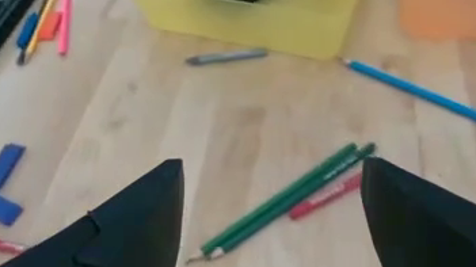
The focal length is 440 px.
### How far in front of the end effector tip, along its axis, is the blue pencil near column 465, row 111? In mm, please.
271 millimetres.

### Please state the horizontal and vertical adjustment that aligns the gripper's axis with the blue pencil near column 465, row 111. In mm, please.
Move 196 millimetres to the right and 84 millimetres down.

